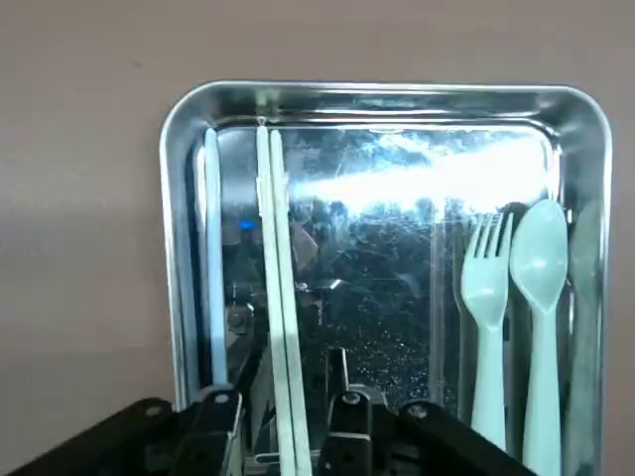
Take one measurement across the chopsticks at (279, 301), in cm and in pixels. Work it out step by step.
True size ≈ 1.2 cm
Opposite edges: (268, 302), (294, 300)
Apparent size = √((294 − 268)² + (302 − 300)²) = 26 px
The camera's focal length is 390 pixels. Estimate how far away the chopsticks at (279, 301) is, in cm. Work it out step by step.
Distance = focal length × true size / apparent size = 390 × 1.2 / 26 = 18.0 cm
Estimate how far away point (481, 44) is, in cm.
19.1
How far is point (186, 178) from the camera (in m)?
0.16
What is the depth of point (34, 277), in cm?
17.0
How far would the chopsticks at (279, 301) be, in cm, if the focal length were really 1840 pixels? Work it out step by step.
Distance = focal length × true size / apparent size = 1840 × 1.2 / 26 = 84.9 cm
